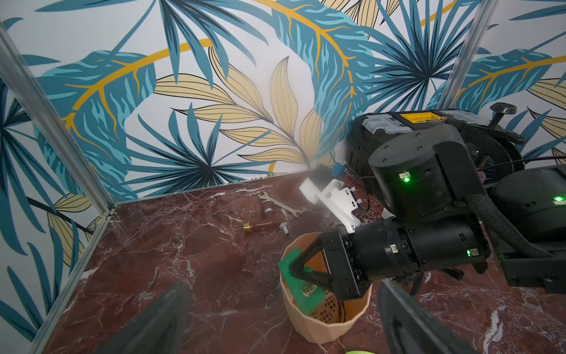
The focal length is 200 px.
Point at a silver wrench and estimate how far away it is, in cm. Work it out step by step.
Location: (262, 194)
Edge pixels: (259, 193), (300, 214)
Span in the image = √((300 − 259)² + (214 − 193)²) = 46 px
True span ≈ 14.3 cm
Depth = focal length × true span ÷ span in the image = 200 × 14.3 ÷ 46 = 62.2 cm
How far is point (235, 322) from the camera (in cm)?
35.7
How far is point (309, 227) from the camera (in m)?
0.52
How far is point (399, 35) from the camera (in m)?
0.60
